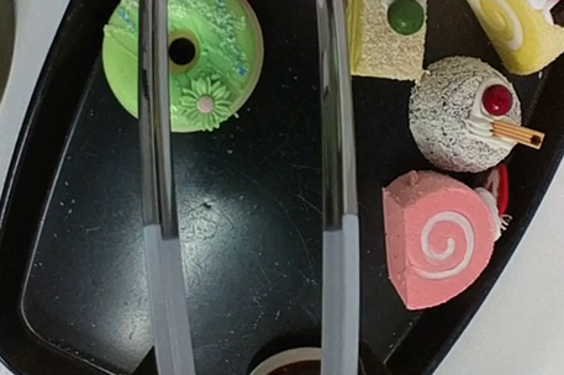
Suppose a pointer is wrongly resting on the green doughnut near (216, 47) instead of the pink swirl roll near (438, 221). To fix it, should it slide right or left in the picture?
Right.
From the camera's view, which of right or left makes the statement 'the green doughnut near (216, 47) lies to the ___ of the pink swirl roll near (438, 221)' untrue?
Right.
